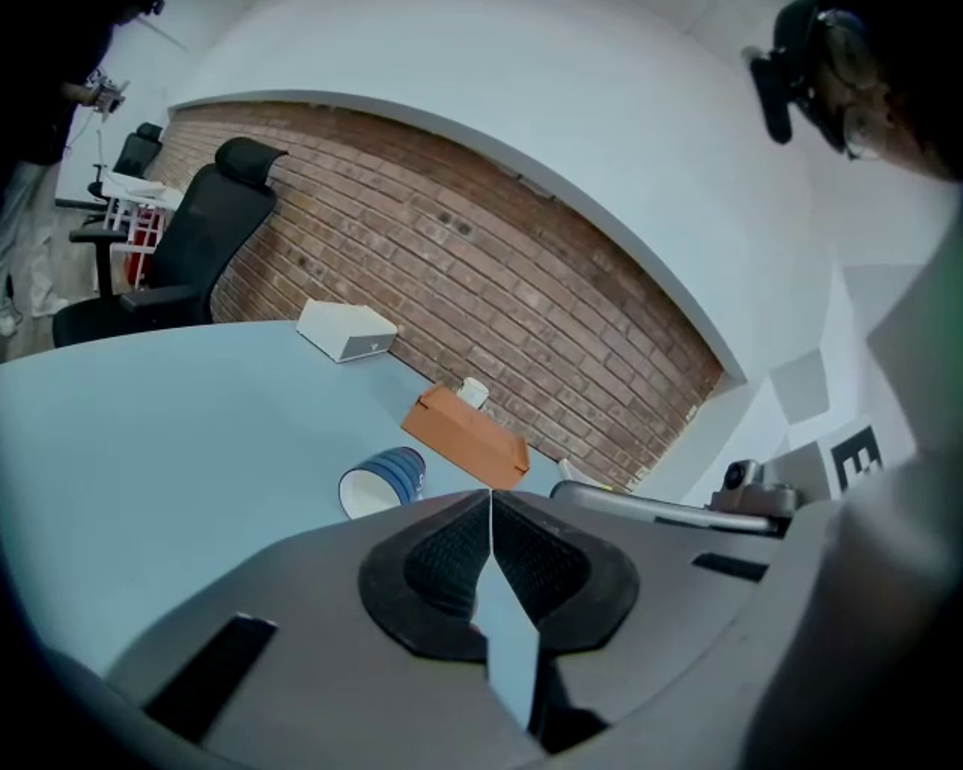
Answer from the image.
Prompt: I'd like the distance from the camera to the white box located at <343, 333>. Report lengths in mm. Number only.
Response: 416

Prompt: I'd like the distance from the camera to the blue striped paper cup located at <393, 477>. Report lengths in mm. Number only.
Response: 198

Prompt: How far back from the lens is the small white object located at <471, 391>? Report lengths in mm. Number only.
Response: 568

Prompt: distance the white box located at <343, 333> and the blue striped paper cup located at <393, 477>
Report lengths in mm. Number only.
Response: 353

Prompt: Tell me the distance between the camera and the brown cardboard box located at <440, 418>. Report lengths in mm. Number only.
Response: 386

